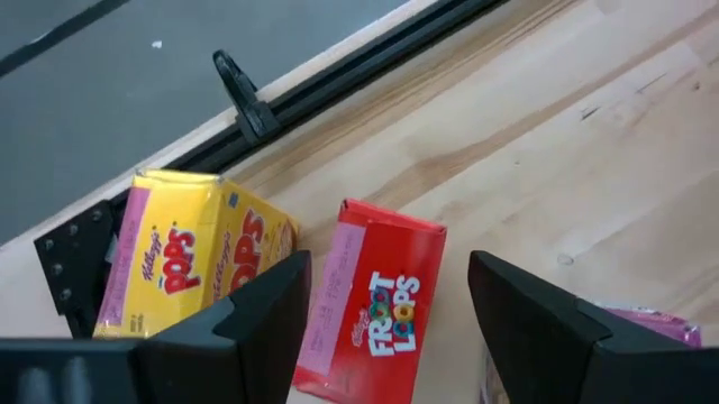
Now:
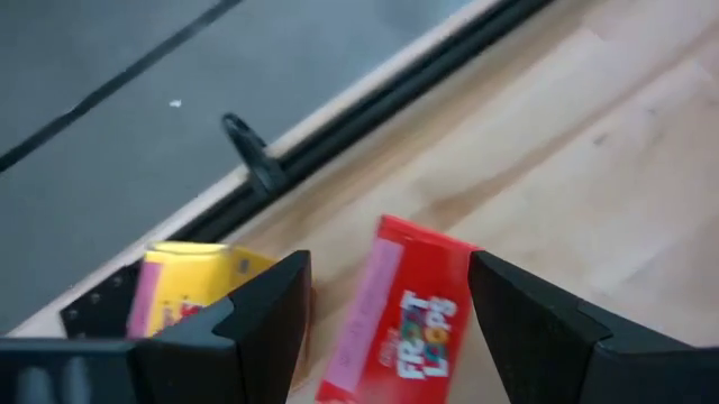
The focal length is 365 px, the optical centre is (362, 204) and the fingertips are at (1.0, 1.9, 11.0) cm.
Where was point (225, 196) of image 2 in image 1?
[212, 137]
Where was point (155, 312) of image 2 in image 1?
[143, 236]
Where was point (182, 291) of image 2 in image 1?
[171, 218]
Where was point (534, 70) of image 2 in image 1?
[532, 39]
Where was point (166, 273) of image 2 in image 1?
[154, 199]
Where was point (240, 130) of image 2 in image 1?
[232, 70]
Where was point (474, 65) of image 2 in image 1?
[471, 30]
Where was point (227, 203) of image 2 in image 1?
[215, 144]
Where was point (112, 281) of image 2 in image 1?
[92, 213]
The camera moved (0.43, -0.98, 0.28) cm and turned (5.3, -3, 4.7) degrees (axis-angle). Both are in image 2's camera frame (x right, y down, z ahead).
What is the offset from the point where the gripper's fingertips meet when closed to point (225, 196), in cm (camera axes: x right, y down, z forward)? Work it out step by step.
In image 1: (212, 137)
Lens distortion: small, but the point shifts too little to triangulate reliably
Depth ≈ 26.8 cm
Right of the camera = (x - centre x) · depth / focal length = (225 - 362) · 26.8 / 365 = -10.1 cm
Down from the camera = (y - centre y) · depth / focal length = (196 - 204) · 26.8 / 365 = -0.6 cm
From the fingertips = (right, down, depth) - fingertips = (-10.1, -0.6, 26.8) - (1.0, 1.9, 11.0) = (-11.1, -2.5, 15.8) cm
Between the fingers? no
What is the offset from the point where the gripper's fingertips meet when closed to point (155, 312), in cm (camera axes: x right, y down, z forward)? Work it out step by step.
In image 1: (143, 236)
Lens distortion: small
With the camera's turn undone = (143, 236) rotated by (-5.3, 3, -4.7) degrees = (170, 286)
Shift in y = 286 - 312 = -26 px
Pixels from centre = 286 - 204 = 82 px
Depth = (focal length · move down - pixels from centre · move ahead) / shift = (365 · (-0.98) - 82 · 0.28) / (-26) = (-357.7 - 22.96) / (-26) = -380.66 / (-26) = 14.6 cm
Right of the camera = (x - centre x) · depth / focal length = (155 - 362) · 14.6 / 365 = -8.3 cm
Down from the camera = (y - centre y) · depth / focal length = (312 - 204) · 14.6 / 365 = 4.3 cm
From the fingertips = (right, down, depth) - fingertips = (-8.3, 4.3, 14.6) - (1.0, 1.9, 11.0) = (-9.3, 2.4, 3.6) cm
Between the fingers? no
